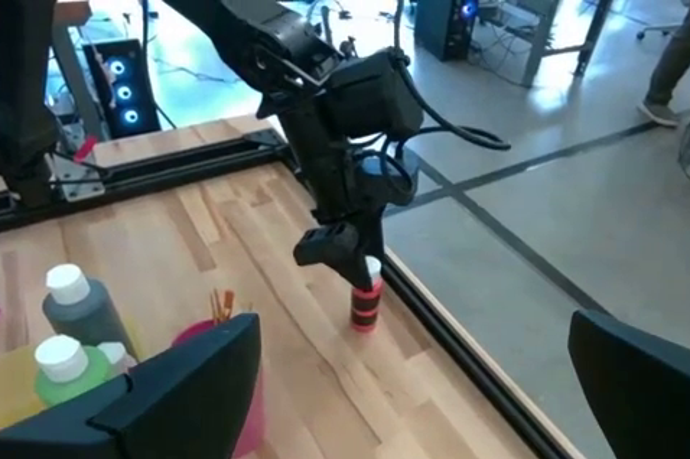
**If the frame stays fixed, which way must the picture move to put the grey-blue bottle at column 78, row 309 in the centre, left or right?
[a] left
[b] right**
[b]

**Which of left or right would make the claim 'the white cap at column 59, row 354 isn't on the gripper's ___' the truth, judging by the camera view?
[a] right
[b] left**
[a]

